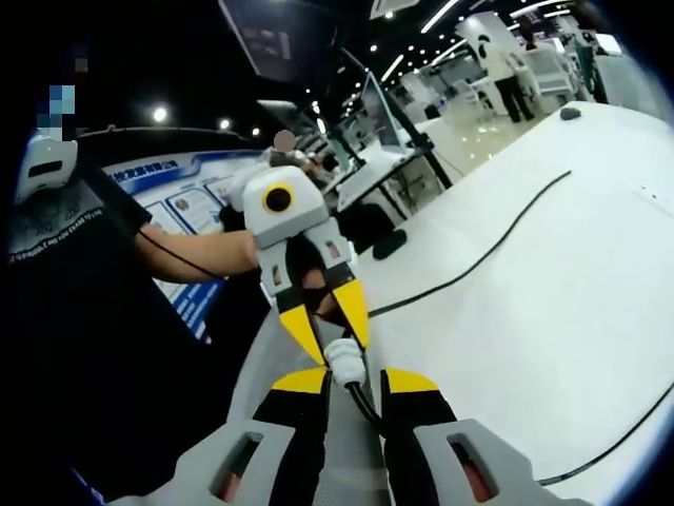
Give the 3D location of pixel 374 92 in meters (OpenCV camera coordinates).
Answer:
(0.072, -0.447, 0.459)

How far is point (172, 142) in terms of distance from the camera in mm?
1577

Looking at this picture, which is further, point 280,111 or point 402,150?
point 280,111

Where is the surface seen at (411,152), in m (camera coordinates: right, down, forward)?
(0.168, -0.287, 0.516)

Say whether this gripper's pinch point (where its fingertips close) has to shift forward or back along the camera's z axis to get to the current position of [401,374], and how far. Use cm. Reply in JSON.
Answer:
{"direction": "back", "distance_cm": 3.1}

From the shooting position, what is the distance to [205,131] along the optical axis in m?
2.163

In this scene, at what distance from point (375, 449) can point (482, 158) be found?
301.3 cm

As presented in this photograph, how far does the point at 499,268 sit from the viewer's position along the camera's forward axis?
284mm

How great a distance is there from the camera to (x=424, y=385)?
0.268 feet

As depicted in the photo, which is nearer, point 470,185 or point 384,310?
point 384,310

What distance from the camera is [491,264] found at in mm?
302

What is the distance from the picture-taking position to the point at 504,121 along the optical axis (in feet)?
8.195

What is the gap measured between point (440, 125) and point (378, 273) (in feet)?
6.035

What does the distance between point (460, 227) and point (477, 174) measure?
9.28 inches

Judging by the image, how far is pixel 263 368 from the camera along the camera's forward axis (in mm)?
278

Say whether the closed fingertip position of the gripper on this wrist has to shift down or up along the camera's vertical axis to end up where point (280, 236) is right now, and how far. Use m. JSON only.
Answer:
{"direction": "up", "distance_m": 0.085}

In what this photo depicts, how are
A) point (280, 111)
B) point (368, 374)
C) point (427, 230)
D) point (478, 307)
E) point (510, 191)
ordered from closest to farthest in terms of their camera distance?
1. point (478, 307)
2. point (368, 374)
3. point (510, 191)
4. point (427, 230)
5. point (280, 111)

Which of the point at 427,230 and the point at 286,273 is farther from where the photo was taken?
the point at 427,230

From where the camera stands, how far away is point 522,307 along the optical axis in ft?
0.706

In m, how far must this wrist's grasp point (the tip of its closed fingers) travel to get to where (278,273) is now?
0.105

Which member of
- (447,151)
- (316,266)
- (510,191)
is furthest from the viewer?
(447,151)

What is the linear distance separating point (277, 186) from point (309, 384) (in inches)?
5.78

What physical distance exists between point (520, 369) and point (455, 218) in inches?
14.18

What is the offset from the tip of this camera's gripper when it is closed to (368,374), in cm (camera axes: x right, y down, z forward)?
(2.9, 11.4, 19.0)

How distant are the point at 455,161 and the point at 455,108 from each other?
147.32 inches

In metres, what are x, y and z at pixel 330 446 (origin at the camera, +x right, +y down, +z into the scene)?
(-0.022, 0.245, 0.221)

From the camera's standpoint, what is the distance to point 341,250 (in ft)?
0.646
